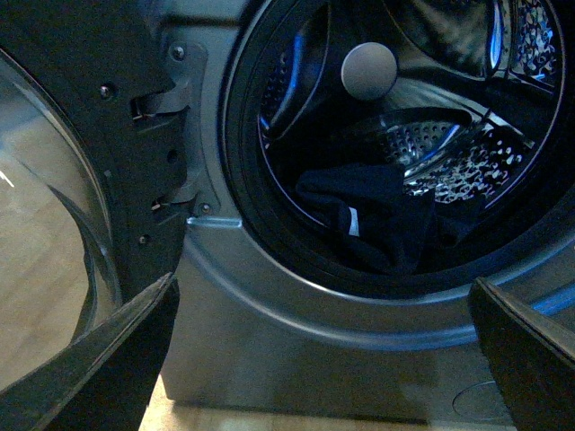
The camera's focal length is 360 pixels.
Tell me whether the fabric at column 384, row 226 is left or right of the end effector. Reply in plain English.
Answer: Compared with the jaws, the fabric at column 384, row 226 is off to the right.
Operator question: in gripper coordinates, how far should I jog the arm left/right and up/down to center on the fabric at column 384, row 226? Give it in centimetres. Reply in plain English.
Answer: To center the fabric at column 384, row 226 on the tool axis, the gripper moves 11.1 centimetres right and 16.4 centimetres down.
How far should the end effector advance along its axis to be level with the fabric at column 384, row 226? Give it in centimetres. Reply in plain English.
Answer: For the fingertips to be even with the fabric at column 384, row 226, the arm must advance 30.5 centimetres.
